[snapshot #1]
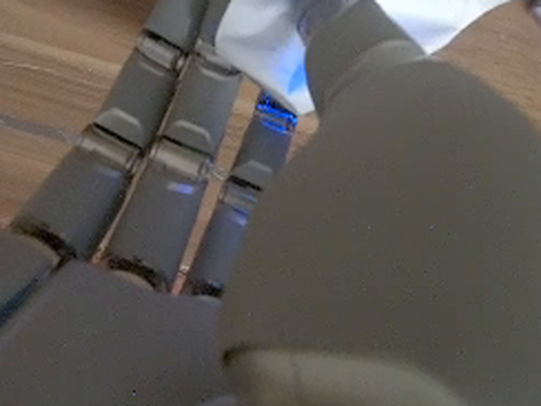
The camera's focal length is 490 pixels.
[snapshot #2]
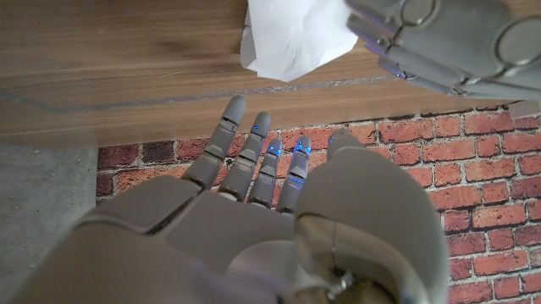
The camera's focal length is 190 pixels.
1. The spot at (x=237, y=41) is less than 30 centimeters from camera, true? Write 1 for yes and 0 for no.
1
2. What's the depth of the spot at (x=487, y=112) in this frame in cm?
60 centimeters
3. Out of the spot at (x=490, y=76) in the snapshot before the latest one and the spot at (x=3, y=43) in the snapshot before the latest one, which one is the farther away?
The spot at (x=3, y=43) in the snapshot before the latest one
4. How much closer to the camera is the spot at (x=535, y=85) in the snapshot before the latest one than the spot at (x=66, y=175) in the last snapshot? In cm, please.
33 centimeters
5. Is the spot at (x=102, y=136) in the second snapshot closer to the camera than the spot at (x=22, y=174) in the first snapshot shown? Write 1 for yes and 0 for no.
0
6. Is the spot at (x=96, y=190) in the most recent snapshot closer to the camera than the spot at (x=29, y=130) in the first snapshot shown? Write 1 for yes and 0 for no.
0
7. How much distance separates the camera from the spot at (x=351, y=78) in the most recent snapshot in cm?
29 centimeters
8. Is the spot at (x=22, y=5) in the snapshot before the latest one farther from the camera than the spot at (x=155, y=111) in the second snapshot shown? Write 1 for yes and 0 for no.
0
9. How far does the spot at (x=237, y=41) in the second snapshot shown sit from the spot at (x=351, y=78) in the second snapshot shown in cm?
19 centimeters
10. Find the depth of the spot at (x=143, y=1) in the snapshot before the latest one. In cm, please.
17 centimeters
